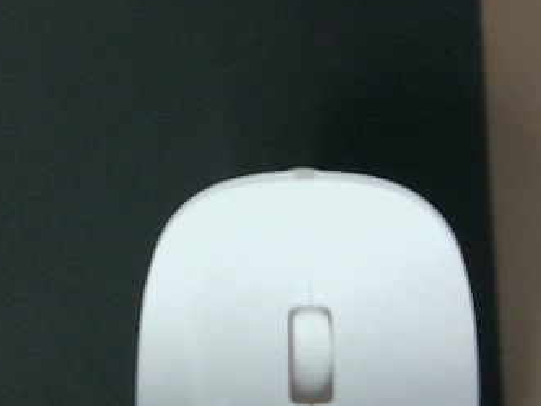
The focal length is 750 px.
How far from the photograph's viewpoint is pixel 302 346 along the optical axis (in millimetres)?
123

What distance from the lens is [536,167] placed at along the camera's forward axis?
7.30 inches

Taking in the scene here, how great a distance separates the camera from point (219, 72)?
0.18m

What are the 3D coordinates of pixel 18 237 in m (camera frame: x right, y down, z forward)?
(-0.061, 0.008, 0.182)

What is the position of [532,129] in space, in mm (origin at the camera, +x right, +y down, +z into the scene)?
(63, -18, 184)

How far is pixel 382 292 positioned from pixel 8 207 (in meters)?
0.10

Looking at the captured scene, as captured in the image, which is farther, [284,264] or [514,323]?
[514,323]

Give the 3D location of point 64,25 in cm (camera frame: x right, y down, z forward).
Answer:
(-4.9, -4.2, 17.6)

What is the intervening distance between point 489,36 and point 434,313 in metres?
0.08

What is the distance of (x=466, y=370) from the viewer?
0.13 metres

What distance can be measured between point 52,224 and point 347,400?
0.09m

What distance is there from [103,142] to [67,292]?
1.48 inches

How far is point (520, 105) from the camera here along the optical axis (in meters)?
0.18

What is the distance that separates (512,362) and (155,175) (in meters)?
0.10

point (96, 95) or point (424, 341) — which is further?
point (96, 95)

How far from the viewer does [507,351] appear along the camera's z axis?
191 mm

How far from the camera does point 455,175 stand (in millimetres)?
185

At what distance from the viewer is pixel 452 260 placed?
12.7 cm

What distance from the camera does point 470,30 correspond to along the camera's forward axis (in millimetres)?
180

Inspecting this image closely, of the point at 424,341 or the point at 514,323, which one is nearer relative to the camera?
the point at 424,341

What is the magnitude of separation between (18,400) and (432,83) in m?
0.13
